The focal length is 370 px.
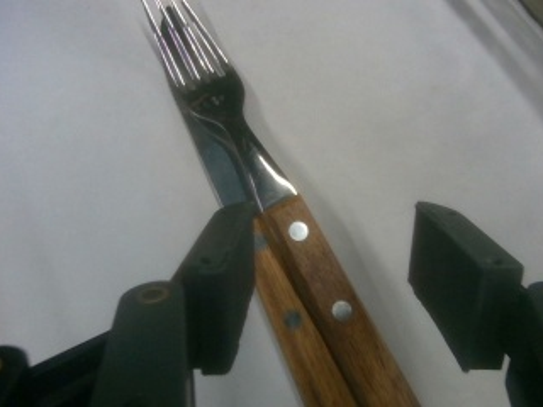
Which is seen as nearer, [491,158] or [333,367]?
[333,367]

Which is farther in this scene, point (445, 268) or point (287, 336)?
point (287, 336)

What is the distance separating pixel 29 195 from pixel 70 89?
0.047 meters

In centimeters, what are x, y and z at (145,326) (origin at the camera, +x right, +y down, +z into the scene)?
(-1.9, 1.9, 5.9)

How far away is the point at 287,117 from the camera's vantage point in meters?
0.149

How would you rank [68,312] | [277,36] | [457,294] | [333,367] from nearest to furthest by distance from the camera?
1. [457,294]
2. [333,367]
3. [68,312]
4. [277,36]

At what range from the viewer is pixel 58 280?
0.137 m

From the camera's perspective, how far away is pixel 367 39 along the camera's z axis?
0.511 ft

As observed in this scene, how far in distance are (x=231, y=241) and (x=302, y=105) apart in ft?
0.288

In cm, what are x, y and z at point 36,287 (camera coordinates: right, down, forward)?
(-8.3, 3.0, 13.7)

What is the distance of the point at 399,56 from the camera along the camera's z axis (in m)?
0.152

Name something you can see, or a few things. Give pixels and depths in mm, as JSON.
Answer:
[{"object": "fork", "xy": [202, 80], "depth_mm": 154}, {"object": "knife", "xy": [292, 340], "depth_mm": 114}]

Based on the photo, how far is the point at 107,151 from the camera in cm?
15.0

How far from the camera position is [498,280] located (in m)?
0.064

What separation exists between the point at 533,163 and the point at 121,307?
0.149 m

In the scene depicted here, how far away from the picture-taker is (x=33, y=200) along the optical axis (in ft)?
0.480

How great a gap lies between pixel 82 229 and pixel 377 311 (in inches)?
4.39

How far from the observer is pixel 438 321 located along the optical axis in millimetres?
81
